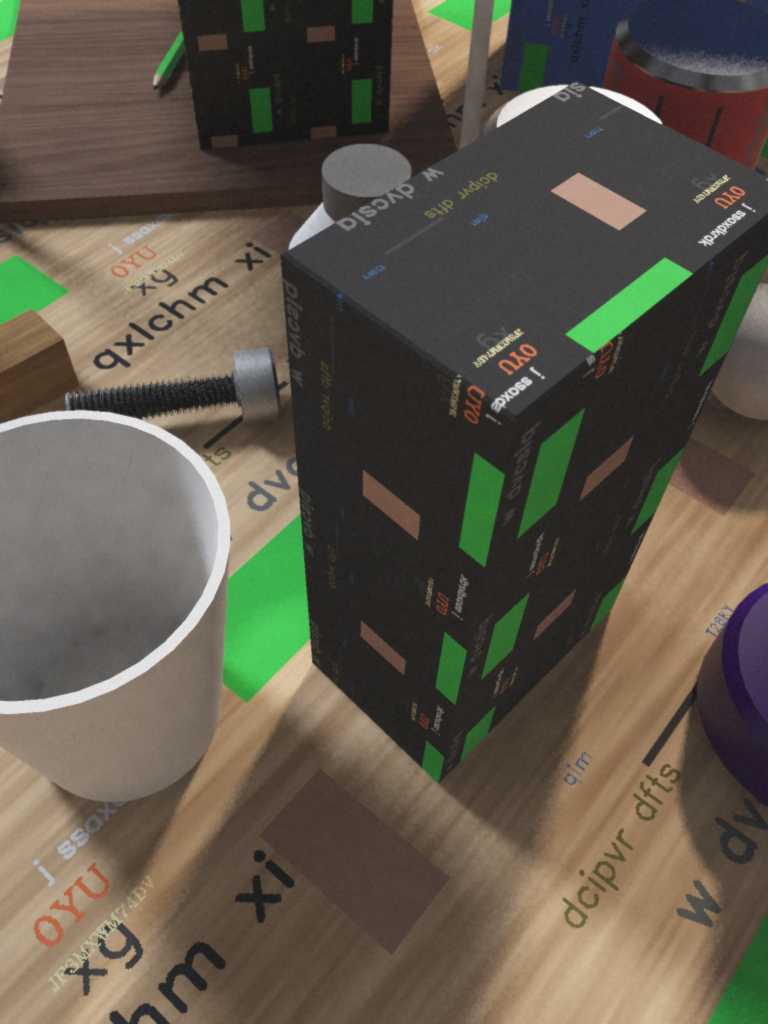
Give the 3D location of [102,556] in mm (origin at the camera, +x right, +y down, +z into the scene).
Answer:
(-92, 15, 304)

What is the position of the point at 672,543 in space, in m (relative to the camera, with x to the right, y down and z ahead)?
(0.113, 0.012, 0.366)

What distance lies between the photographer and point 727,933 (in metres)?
0.28

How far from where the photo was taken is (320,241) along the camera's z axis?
0.612 ft

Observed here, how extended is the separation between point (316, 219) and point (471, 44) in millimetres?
162

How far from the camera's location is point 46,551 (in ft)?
0.96

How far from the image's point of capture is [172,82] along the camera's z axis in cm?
52.7

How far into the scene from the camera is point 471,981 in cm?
27.2

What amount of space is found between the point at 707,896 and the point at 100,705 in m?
0.20

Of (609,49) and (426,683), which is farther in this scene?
(609,49)

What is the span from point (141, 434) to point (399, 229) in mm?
107

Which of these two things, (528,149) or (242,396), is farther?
(242,396)

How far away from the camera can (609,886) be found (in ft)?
0.95

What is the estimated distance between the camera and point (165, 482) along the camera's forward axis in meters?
0.27

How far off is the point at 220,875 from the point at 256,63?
1.229 feet

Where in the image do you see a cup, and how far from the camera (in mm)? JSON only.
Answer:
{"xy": [108, 601], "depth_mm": 320}

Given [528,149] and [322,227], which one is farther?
[322,227]

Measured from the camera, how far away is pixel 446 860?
29.2 cm
